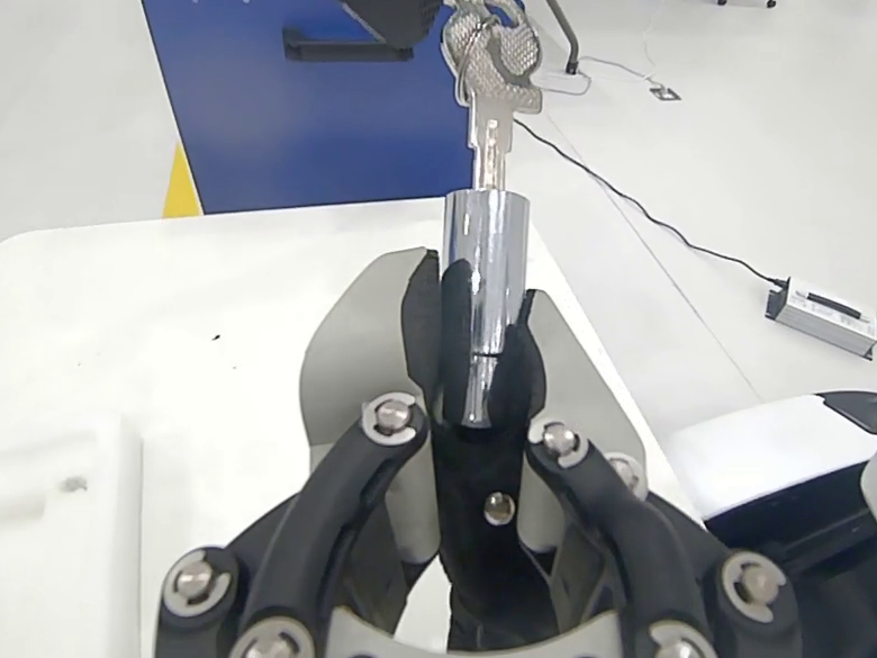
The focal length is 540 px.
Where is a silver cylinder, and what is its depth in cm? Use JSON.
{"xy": [484, 222], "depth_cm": 11.4}
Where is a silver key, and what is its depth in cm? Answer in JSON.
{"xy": [489, 41], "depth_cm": 12.7}
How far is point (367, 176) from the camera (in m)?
0.701
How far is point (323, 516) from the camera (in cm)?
7.2
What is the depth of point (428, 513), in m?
0.096
